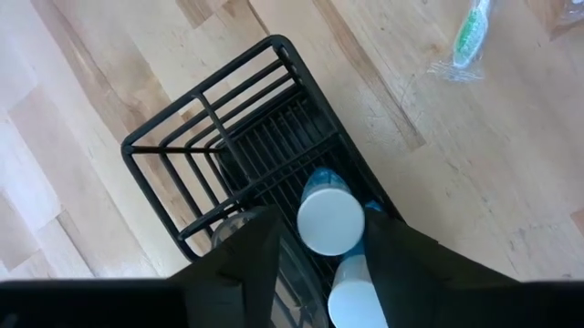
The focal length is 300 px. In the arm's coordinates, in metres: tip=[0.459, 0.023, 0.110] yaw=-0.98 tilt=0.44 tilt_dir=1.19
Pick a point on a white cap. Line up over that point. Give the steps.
White cap: pixel (331, 217)
Spot straight below the gripper: (321, 218)
Gap right in the image ~ 0.005 m
Gap up in the image ~ 0.002 m
Image right, in the arm's axes = (cos(yaw), sin(yaw)) = (cos(-0.98), sin(-0.98)) = (0.557, -0.830)
Image up, in the arm's axes = (-sin(yaw), cos(yaw)) = (0.830, 0.557)
Move = gap right * image right + gap up * image up = 0.005 * (0.557, -0.830) + 0.002 * (0.830, 0.557) = (0.004, -0.003) m
New position = tip + move = (0.459, 0.023) + (0.004, -0.003) = (0.463, 0.020) m
Length of the move = sqrt(0.004**2 + (-0.003)**2) = 0.005 m
Lined up before the move (within 0.02 m)? 0.005 < 0.02, so yes
